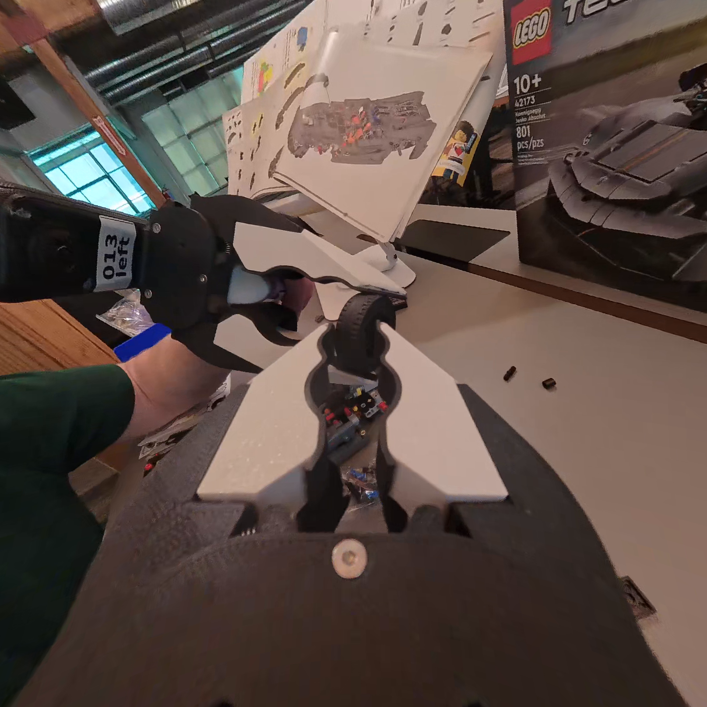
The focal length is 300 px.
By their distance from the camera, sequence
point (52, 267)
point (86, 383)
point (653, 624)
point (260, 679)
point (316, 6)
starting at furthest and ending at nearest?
point (316, 6), point (86, 383), point (653, 624), point (52, 267), point (260, 679)

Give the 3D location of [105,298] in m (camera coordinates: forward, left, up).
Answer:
(1.299, 1.088, 0.240)

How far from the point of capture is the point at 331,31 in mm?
386

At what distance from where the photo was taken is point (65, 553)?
30.0 cm

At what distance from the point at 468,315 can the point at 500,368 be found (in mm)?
100

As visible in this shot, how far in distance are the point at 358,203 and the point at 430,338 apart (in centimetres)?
18.9

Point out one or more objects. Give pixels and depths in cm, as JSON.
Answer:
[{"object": "tyre", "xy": [360, 317], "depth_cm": 14.3}, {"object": "partly built grey assembly", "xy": [351, 417], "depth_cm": 28.4}, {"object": "open instruction booklet", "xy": [363, 133], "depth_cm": 36.3}]

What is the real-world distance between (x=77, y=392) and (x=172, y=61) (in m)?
6.688

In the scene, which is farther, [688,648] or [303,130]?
[303,130]

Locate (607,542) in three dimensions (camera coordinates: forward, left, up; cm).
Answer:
(17.9, -15.4, -11.4)

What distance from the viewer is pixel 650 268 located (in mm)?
275

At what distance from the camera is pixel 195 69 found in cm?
489.4

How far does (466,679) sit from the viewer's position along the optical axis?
0.038m

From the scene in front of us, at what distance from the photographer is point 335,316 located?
0.500 m

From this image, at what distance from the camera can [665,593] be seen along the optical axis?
157mm

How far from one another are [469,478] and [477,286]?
0.396 m

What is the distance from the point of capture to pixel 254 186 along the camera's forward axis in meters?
0.490

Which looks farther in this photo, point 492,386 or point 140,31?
point 140,31
